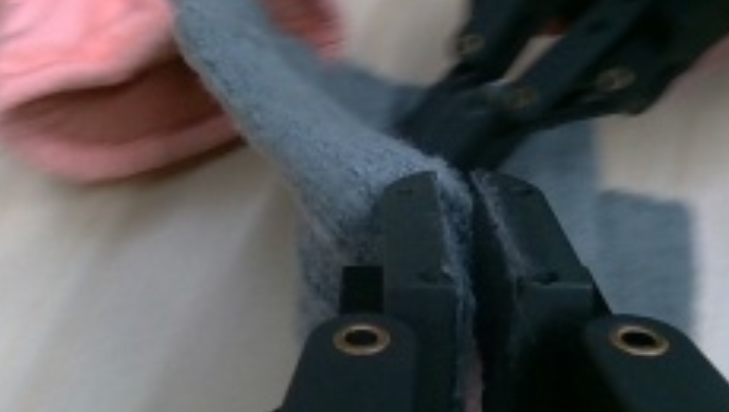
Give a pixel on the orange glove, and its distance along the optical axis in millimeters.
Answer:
(96,45), 174 millimeters

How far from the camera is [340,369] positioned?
0.067 metres

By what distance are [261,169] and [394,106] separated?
0.153 feet

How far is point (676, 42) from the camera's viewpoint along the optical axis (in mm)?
148

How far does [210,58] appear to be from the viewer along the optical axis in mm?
151

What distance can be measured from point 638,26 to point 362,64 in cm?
10.3

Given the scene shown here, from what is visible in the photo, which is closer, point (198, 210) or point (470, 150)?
point (470, 150)

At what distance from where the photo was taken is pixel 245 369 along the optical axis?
0.185 m

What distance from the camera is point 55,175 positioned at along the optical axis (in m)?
0.205

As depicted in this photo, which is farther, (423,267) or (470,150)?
(470,150)

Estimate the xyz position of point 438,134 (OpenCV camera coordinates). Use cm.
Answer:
(1.9, -1.8, 17.4)

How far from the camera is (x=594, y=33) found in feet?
0.518

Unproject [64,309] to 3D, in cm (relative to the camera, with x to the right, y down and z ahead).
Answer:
(-8.0, 2.7, 18.8)

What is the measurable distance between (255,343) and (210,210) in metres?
0.042

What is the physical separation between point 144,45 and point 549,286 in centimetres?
13.2

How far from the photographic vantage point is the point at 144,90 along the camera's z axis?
189mm

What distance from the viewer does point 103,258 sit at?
0.195m

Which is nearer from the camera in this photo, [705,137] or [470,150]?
[470,150]
